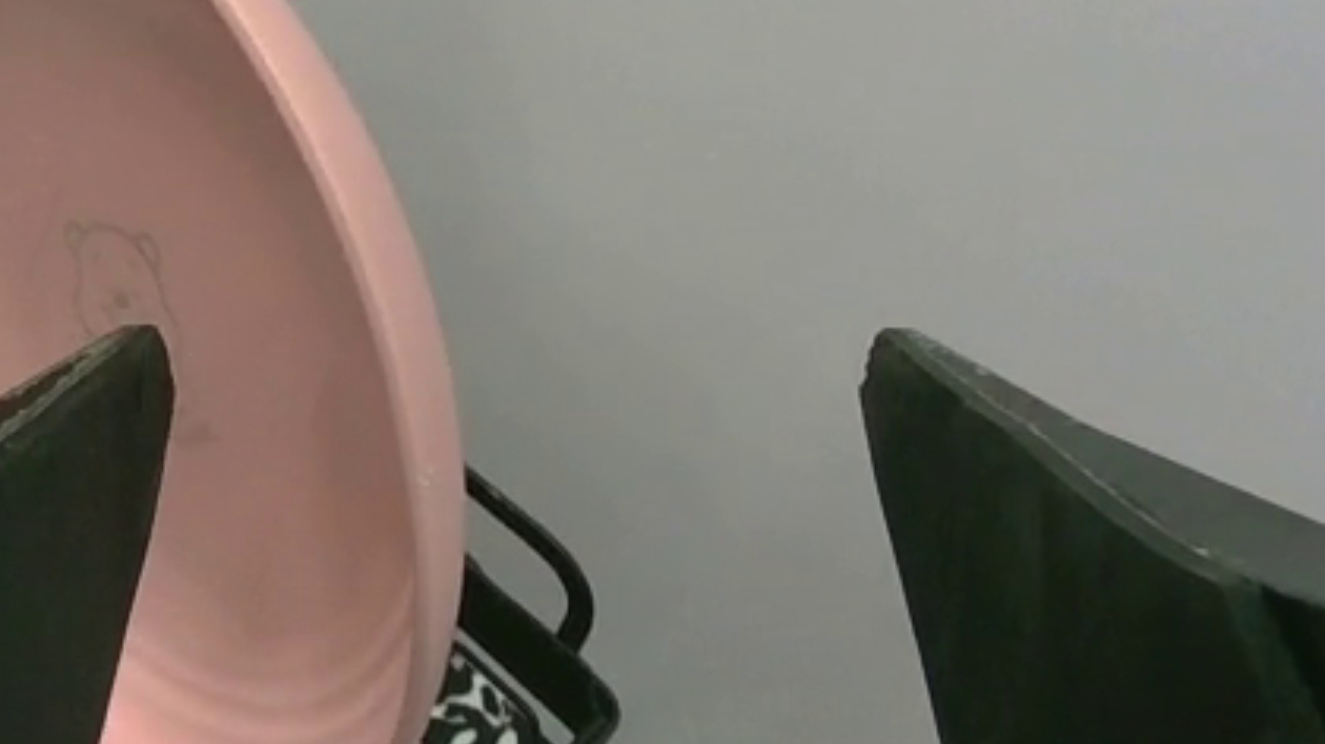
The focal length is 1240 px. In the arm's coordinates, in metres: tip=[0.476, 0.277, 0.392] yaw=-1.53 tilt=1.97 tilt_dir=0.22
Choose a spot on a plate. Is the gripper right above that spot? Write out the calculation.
Plate: at (45, 118)
Where the gripper would land: (436, 524)
Gap right in the picture ~ -0.081 m
Gap up in the picture ~ 0.090 m
Picture right, in the arm's axes = (cos(yaw), sin(yaw)) = (cos(-1.53), sin(-1.53)) = (0.041, -0.999)
Picture up, in the arm's axes = (-sin(yaw), cos(yaw)) = (0.999, 0.041)
Move = gap right * picture right + gap up * picture up = -0.081 * (0.041, -0.999) + 0.090 * (0.999, 0.041) = (0.087, 0.085) m
Target = tip + move = (0.476, 0.277) + (0.087, 0.085) = (0.563, 0.362) m
Distance to move = sqrt(0.087**2 + 0.085**2) = 0.122 m
Lined up (within 0.02 m)? 0.122 >= 0.02, so no
